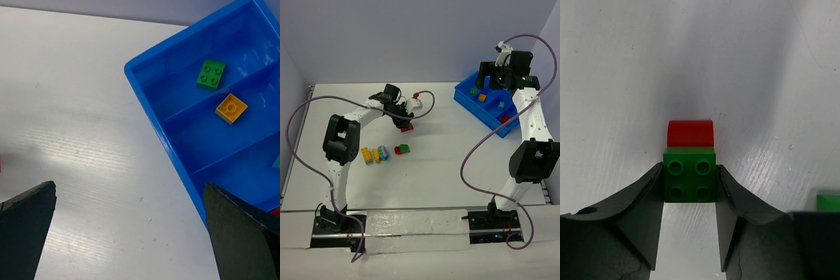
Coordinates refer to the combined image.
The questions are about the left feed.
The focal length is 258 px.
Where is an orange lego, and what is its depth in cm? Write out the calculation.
Location: (230, 108)
Edge pixels: (222, 118), (239, 99)
Apparent size = sqrt((239 - 222)^2 + (118 - 99)^2) = 25 px
Real size ≈ 3.8 cm
Distance from the camera = focal length * real size / apparent size = 258 * 3.8 / 25 = 39.2 cm
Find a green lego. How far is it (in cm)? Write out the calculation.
Location: (211, 73)
Edge pixels: (205, 88), (215, 61)
Apparent size = sqrt((215 - 205)^2 + (88 - 61)^2) = 29 px
Real size ≈ 4.6 cm
Distance from the camera = focal length * real size / apparent size = 258 * 4.6 / 29 = 40.9 cm
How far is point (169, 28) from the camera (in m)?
0.433
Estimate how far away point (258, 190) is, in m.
0.375
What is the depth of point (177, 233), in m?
0.393
